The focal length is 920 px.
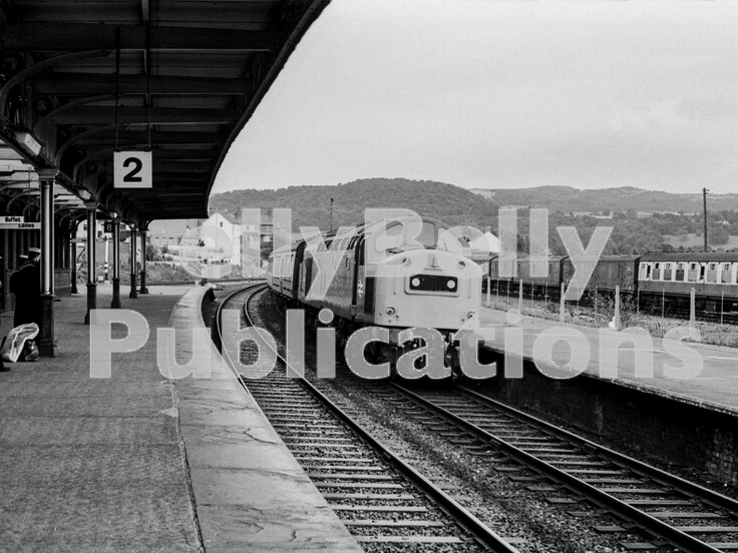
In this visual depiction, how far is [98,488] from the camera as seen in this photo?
656 cm

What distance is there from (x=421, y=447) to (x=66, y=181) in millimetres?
10811

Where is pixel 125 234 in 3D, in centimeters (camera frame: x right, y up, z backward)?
(-970, 166, -3667)

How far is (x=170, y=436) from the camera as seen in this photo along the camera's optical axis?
8637mm

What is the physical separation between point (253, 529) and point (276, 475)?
177 centimetres

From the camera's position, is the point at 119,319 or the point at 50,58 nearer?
the point at 50,58

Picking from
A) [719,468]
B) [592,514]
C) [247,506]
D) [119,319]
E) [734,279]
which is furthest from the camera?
[734,279]

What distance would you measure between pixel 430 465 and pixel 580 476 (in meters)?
1.60

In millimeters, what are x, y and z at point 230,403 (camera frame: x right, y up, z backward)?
(-1769, -1617, -11698)

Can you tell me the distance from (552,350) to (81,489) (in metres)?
12.5

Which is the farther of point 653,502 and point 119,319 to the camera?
point 119,319

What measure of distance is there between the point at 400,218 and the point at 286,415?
4456mm

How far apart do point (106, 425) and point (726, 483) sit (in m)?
6.50

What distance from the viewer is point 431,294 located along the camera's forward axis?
15362 mm

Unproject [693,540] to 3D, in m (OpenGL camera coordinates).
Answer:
(2.48, -2.02, -6.98)

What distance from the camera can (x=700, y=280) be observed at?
115 ft

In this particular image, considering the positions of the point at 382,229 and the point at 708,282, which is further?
the point at 708,282

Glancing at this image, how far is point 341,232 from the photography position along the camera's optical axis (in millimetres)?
19463

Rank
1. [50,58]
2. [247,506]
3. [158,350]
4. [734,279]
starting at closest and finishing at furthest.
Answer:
[247,506] < [50,58] < [158,350] < [734,279]

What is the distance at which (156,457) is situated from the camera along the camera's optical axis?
7682 millimetres

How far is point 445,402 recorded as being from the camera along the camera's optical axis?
47.5 ft

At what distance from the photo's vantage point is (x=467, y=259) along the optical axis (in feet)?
51.9

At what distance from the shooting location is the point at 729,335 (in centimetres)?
2410
